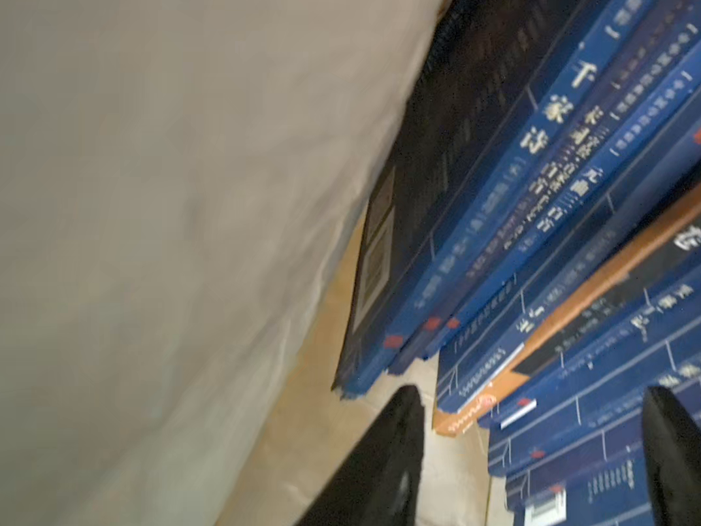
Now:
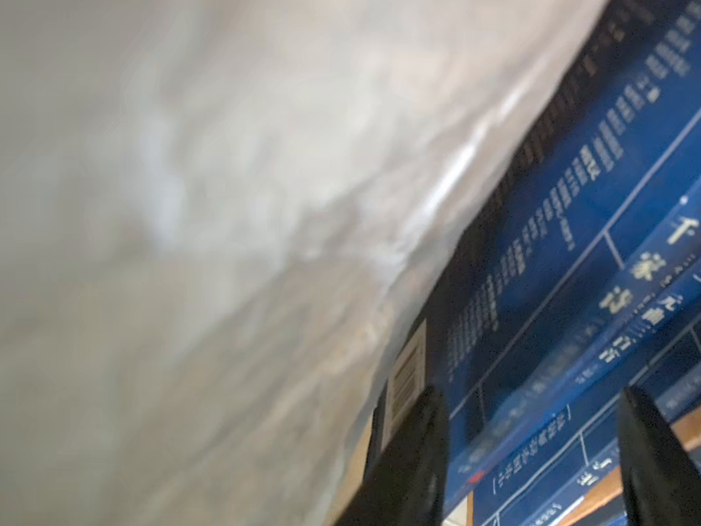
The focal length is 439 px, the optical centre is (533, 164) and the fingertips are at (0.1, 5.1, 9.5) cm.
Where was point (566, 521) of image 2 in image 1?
[510, 364]
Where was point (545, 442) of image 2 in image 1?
[496, 305]
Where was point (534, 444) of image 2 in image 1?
[488, 308]
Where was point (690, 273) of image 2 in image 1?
[607, 145]
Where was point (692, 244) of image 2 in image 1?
[593, 90]
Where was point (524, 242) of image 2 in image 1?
[471, 118]
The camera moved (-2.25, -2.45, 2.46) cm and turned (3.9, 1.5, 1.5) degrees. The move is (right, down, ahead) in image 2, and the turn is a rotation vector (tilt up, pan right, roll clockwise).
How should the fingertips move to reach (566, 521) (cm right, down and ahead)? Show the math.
Same point in image 1: (510, 364)
Lens distortion: small
Without the rotation = (510, 364) rotated by (-3.9, -1.5, -1.5) degrees = (503, 402)
Disparity in y = 402 - 521 = -119 px
Pixels from centre = 402 - 164 = 238 px
Depth = (focal length * move down - pixels from centre * move ahead) / disparity = (439 * (-2.45) - 238 * 2.46) / (-119) = (-1075.55 - 585.48) / (-119) = -1661.03 / (-119) = 14.0 cm
Right of the camera: about 1.1 cm
Down from the camera: about 10.7 cm
From the fingertips = (right, down, depth) - fingertips = (1.1, 10.7, 14.0) - (0.1, 5.1, 9.5) = (1.0, 5.6, 4.5) cm
Between the fingers? no
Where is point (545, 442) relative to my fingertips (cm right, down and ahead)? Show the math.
Same point in image 1: (496, 305)
Lens distortion: small
Without the rotation = (496, 305) rotated by (-3.9, -1.5, -1.5) degrees = (488, 340)
Disparity in y = 340 - 442 = -102 px
Pixels from centre = 340 - 164 = 176 px
Depth = (focal length * move down - pixels from centre * move ahead) / disparity = (439 * (-2.45) - 176 * 2.46) / (-102) = (-1075.55 - 432.96) / (-102) = -1508.51 / (-102) = 14.8 cm
Right of the camera: about 0.4 cm
Down from the camera: about 8.8 cm
From the fingertips = (right, down, depth) - fingertips = (0.4, 8.8, 14.8) - (0.1, 5.1, 9.5) = (0.3, 3.7, 5.3) cm
Between the fingers? no
